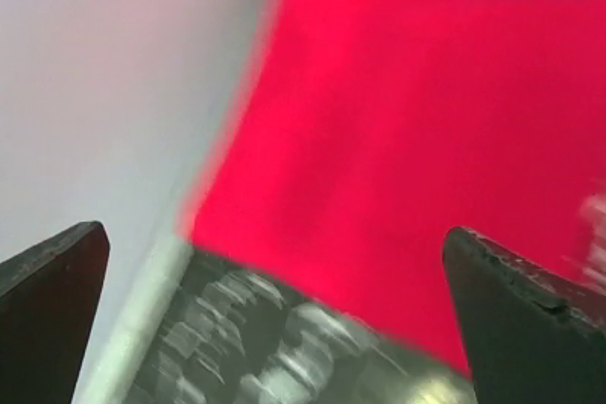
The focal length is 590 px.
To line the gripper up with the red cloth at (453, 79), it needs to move 10 cm to the right.
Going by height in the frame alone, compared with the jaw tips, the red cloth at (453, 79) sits higher.
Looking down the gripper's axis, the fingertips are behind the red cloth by 18 cm.
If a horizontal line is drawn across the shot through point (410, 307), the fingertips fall above it.
